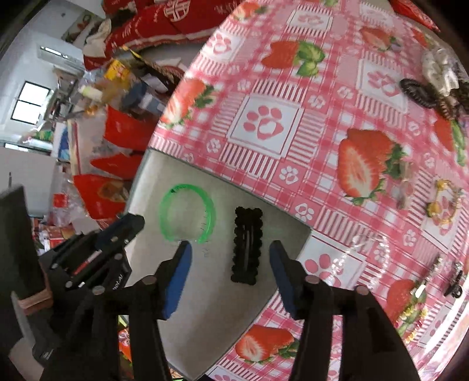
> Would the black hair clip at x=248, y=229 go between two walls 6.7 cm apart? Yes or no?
yes
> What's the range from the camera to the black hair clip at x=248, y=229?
approximately 17.6 cm
